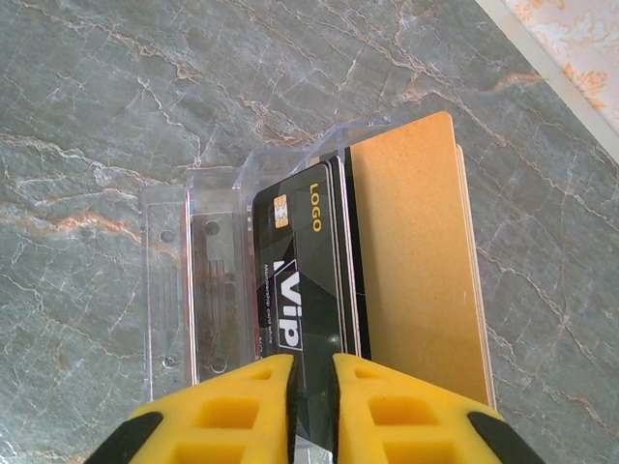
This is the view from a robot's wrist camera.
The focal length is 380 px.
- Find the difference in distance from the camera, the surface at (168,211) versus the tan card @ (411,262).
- It's 10.0 centimeters deeper.
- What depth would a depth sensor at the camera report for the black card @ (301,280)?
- It's about 11.6 centimeters away.
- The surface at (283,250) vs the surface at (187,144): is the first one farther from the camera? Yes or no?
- no
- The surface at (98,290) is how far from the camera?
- I'd estimate 18.5 centimeters.
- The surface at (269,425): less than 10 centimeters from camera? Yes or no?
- yes
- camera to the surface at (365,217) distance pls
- 10.8 centimeters.
